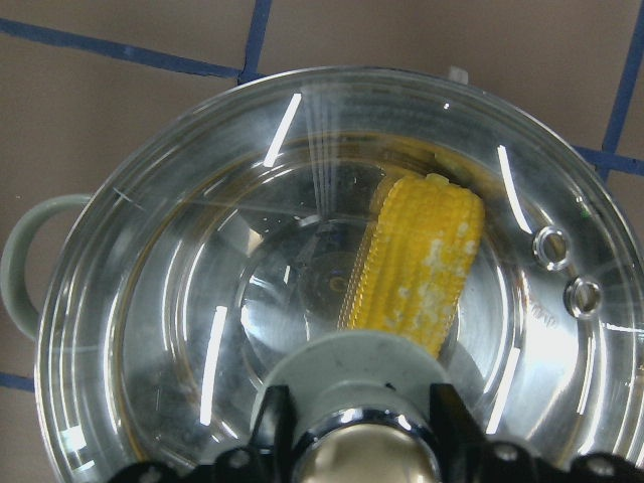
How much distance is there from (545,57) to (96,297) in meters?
0.296

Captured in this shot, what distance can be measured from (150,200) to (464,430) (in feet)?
0.471

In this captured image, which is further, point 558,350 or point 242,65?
point 242,65

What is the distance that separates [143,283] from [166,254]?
0.053ft

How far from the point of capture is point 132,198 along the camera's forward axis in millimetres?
186

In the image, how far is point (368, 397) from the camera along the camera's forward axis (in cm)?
13.2

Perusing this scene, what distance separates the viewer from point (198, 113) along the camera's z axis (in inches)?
7.22

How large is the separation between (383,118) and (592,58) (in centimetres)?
19.1

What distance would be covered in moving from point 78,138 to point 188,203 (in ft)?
0.518

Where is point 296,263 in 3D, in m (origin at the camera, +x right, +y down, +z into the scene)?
(-0.016, 0.012, 0.261)

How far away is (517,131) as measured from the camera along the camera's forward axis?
0.628ft

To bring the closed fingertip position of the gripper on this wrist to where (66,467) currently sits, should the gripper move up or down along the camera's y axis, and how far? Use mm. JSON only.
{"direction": "down", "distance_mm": 31}

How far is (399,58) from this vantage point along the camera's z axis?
302mm

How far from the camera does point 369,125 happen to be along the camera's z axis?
20.2cm

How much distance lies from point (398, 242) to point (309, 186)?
5.1 centimetres

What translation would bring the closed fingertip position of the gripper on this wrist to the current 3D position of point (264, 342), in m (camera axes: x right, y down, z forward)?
(-0.046, 0.000, 0.107)

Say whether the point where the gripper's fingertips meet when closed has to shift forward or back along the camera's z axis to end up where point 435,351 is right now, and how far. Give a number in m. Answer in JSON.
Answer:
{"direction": "forward", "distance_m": 0.073}

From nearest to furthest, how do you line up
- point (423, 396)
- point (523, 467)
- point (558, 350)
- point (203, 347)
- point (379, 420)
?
point (523, 467)
point (379, 420)
point (423, 396)
point (558, 350)
point (203, 347)

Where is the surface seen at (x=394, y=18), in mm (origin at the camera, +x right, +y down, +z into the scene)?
(45, -142, 299)

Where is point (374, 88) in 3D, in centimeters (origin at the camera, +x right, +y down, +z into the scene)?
(2.1, -6.2, 19.0)

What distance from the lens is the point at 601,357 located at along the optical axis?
0.656ft

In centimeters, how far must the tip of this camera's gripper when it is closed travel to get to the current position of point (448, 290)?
8.9

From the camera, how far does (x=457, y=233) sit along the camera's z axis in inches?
8.67

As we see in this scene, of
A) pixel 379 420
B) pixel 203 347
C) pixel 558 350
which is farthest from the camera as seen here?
pixel 203 347

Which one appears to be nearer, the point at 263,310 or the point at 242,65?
the point at 263,310

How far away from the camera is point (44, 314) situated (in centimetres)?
18.0
